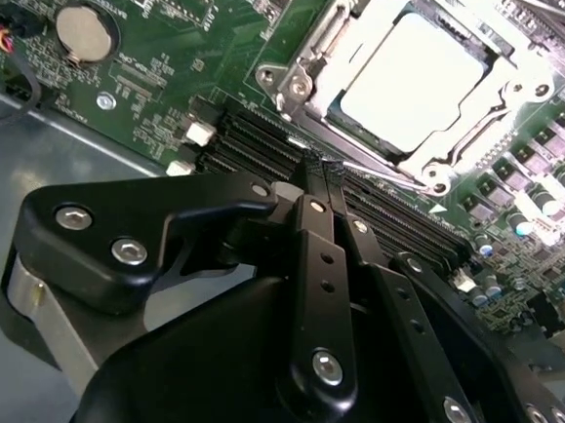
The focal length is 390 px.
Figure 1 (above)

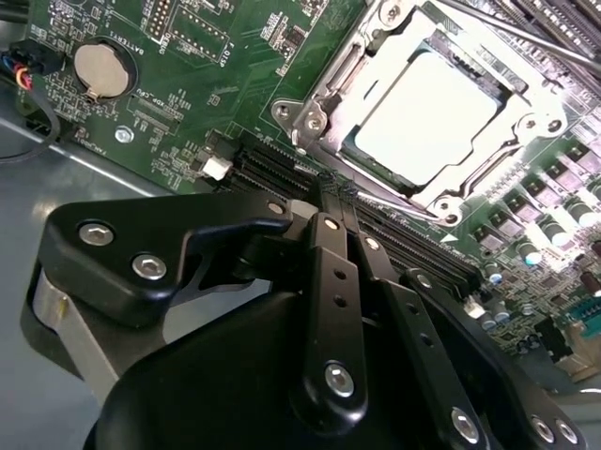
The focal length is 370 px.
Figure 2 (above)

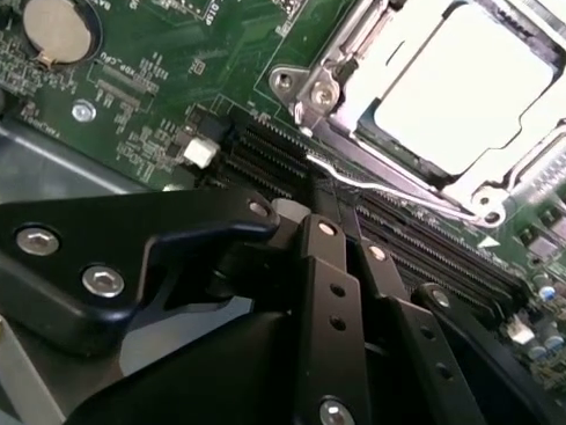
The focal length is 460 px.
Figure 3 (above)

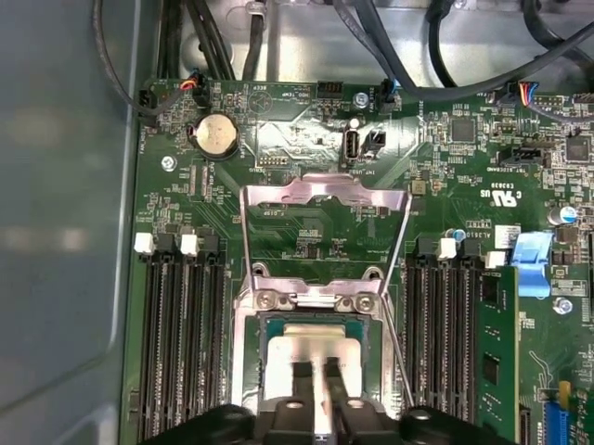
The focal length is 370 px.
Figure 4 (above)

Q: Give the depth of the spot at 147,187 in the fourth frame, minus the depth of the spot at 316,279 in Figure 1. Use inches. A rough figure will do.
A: 4 in
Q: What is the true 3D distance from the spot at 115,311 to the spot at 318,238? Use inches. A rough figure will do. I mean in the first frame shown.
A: roughly 2 in
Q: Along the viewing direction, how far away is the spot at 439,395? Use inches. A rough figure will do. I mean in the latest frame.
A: roughly 7 in
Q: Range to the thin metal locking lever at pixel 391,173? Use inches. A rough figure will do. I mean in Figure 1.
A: roughly 7 in
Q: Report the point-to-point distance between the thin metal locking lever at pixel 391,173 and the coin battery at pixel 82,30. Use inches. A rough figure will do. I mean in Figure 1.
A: roughly 5 in
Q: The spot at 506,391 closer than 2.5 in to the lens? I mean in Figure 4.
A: no
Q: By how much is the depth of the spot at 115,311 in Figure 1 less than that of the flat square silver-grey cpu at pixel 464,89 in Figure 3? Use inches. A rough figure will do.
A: 3 in
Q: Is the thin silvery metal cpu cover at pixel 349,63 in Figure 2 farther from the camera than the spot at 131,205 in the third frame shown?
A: yes
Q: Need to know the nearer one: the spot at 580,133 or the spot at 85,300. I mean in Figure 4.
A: the spot at 85,300
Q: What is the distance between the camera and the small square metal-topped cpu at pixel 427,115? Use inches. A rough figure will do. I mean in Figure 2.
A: roughly 6 in
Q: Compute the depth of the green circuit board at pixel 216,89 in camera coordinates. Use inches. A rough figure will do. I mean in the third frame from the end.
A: roughly 6 in
